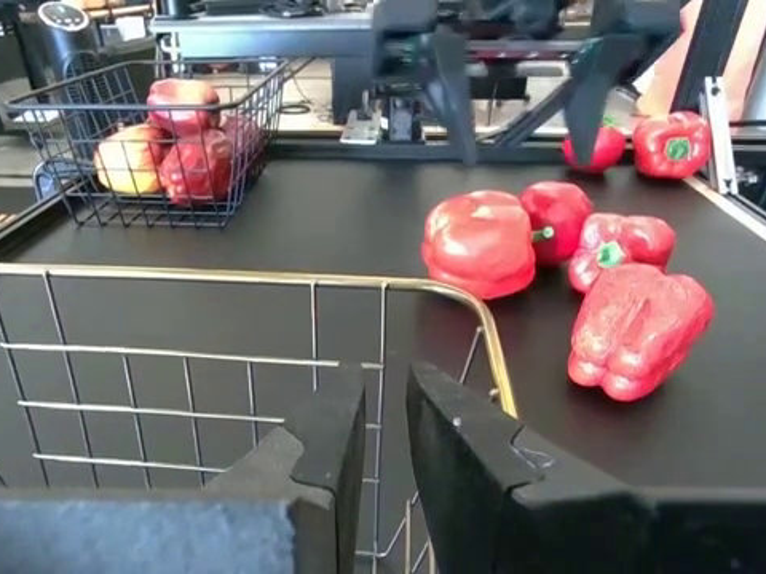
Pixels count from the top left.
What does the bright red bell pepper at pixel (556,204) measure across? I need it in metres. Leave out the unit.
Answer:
0.043
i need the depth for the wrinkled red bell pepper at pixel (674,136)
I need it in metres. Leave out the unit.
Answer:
0.611
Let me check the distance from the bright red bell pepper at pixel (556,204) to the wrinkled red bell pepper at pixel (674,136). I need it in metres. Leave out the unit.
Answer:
0.347
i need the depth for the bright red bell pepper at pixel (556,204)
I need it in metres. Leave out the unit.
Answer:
0.387
